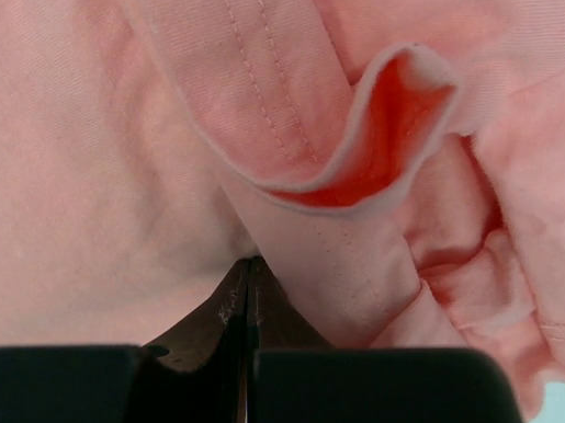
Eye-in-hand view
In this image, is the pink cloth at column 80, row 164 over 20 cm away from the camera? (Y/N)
N
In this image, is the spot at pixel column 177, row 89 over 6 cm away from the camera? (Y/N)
Y
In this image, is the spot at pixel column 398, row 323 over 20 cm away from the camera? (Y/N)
N
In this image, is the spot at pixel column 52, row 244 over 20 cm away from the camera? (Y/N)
N
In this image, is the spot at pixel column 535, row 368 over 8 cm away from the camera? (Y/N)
Y
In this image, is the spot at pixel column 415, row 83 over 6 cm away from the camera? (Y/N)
Y
